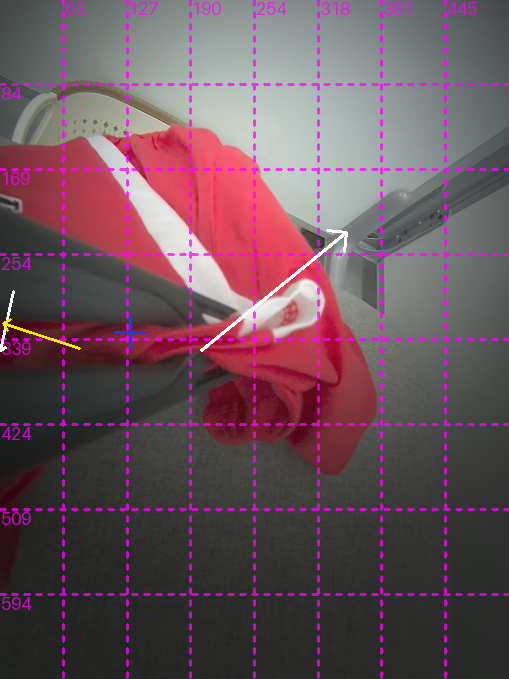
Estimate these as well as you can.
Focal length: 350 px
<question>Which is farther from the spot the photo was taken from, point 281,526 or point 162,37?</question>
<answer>Point 162,37.</answer>
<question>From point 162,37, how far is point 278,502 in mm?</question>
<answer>485 millimetres.</answer>
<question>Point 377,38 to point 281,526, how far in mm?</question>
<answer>468 millimetres.</answer>
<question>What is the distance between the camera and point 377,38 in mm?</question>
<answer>347 millimetres.</answer>
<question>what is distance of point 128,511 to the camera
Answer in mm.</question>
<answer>144 millimetres.</answer>
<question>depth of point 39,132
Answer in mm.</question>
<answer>369 millimetres.</answer>
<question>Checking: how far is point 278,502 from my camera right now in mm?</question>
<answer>180 millimetres.</answer>
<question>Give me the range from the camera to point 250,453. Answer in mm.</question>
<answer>179 millimetres.</answer>
